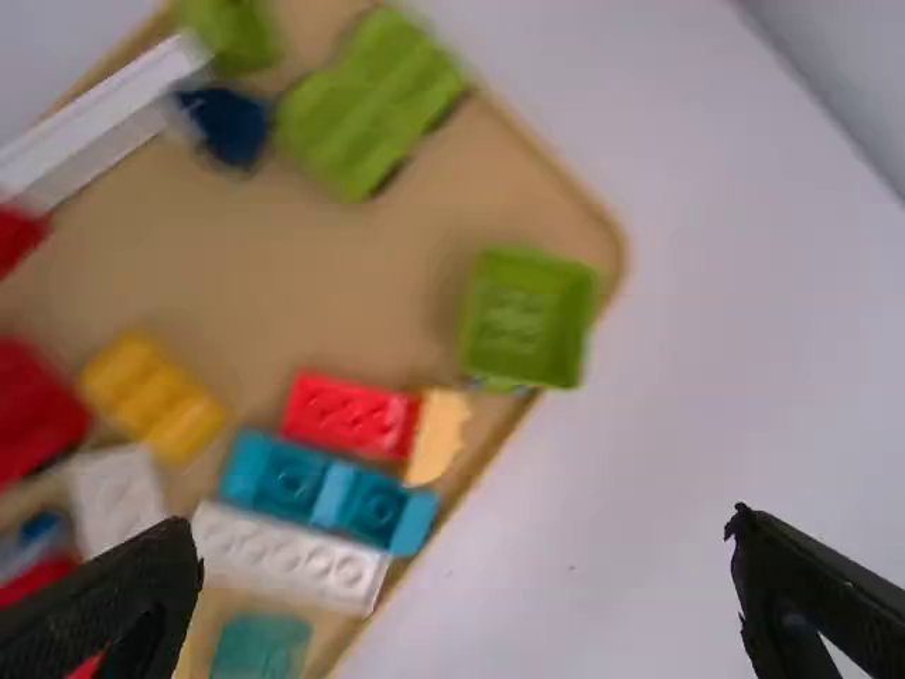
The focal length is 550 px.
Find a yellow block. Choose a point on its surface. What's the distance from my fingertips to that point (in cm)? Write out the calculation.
Where the fingertips would meet: at (467, 545), depth: about 9.5 cm
Yellow block: at (154, 398), depth: about 24.9 cm
Forward = object depth - fingertip depth = 24.9 - 9.5 = 15.4 cm
Right of the fingertips: about -14.1 cm
Down from the fingertips: about -1.0 cm
Straight-line distance = sqrt(forward^2 + right^2 + down^2) = sqrt(15.4^2 + (-14.1)^2 + (-1.0)^2) = 20.9 cm
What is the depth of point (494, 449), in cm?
30.8
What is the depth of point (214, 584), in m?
0.265
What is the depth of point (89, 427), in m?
0.252
